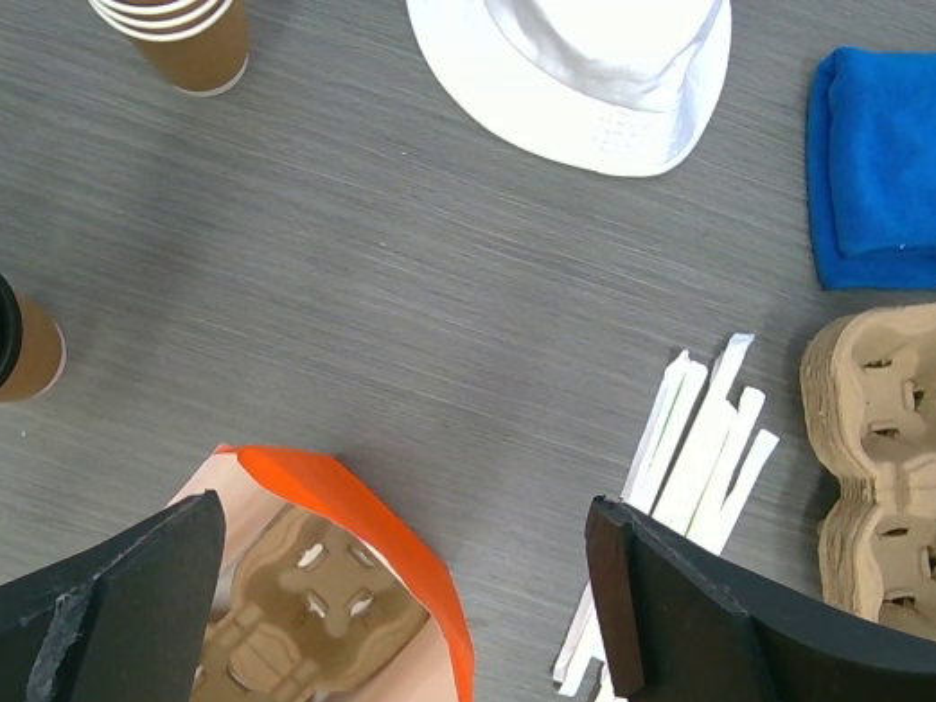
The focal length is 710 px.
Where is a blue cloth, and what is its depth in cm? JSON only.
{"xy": [897, 121], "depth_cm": 45.8}
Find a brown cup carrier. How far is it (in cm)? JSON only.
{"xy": [318, 618], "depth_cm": 45.1}
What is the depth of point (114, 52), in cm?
46.7
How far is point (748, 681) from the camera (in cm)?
8.1
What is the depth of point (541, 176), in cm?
47.9
